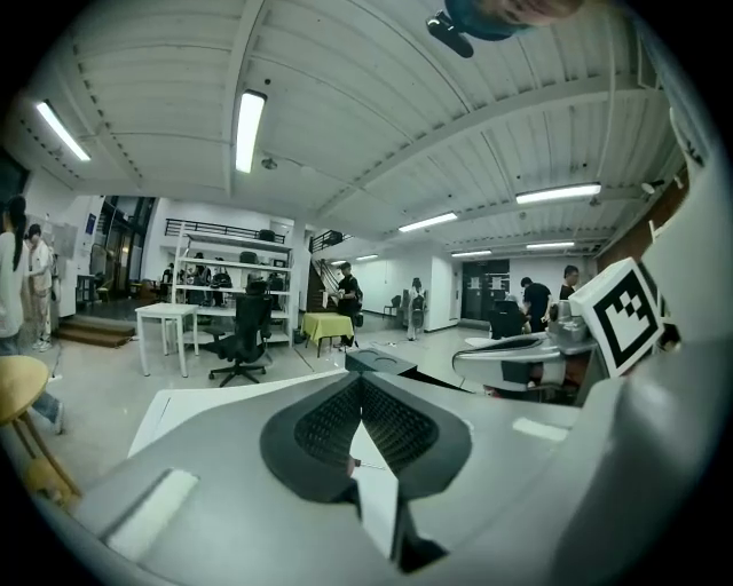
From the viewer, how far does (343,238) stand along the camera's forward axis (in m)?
6.211

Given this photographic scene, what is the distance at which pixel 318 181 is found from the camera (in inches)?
99.88

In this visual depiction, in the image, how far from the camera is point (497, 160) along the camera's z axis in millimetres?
1552

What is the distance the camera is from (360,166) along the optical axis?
7.026ft

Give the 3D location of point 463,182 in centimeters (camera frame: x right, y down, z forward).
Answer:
(156.6, -167.1, 217.8)

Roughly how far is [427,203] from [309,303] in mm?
4832

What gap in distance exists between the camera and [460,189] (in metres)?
2.368

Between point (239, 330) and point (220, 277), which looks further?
point (220, 277)

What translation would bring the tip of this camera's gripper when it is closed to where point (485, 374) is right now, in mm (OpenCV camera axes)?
(100, 20, 14)

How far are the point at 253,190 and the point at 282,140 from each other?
1527 mm

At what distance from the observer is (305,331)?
9.690 feet

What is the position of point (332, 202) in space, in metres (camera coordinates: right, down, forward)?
(-0.554, -1.727, 3.113)

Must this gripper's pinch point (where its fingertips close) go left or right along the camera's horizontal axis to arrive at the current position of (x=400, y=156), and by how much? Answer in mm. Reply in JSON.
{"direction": "right", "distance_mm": 469}

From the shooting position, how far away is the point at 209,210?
524.6 cm

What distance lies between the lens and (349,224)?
165.54 inches

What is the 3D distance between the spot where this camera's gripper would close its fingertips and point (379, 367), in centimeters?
47.6

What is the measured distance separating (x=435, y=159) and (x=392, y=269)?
160.11 inches

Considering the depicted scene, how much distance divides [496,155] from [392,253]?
4.399 meters

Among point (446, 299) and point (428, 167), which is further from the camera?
point (446, 299)

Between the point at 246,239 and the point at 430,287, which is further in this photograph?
the point at 430,287

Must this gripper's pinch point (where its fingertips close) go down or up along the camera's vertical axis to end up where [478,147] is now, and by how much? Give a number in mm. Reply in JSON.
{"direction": "up", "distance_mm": 1745}

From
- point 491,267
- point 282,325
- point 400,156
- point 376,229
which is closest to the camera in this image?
point 400,156

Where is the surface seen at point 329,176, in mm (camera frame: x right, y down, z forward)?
(-474, -1693, 2268)

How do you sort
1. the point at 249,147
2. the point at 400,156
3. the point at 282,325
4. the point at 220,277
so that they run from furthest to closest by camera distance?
the point at 282,325
the point at 220,277
the point at 400,156
the point at 249,147

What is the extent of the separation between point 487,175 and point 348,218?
295.5cm

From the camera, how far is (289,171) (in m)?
2.218

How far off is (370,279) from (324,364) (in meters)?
4.319
